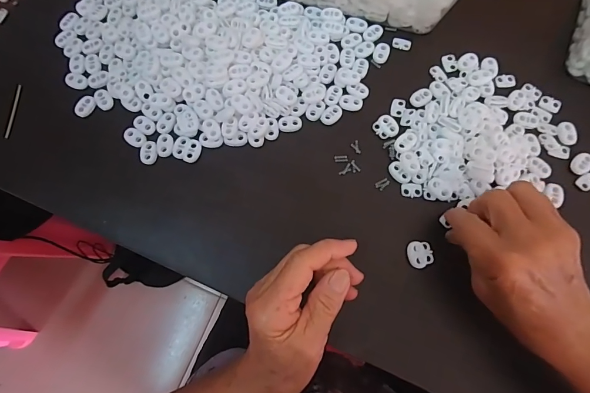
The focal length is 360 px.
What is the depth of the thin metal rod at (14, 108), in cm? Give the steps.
Endpoints: (20, 84), (6, 139)
Physical span ≈ 5.7 cm
Apparent span = √((20 - 6)² + (139 - 84)²) = 57 px
Depth = focal length · physical span / apparent span = 360 · 5.7 / 57 = 36.0 cm
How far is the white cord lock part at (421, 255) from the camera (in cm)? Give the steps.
Endpoints: (420, 241), (420, 269)
Physical span ≈ 2.4 cm
Apparent span = 269 - 241 = 28 px
Depth = focal length · physical span / apparent span = 360 · 2.4 / 28 = 30.9 cm
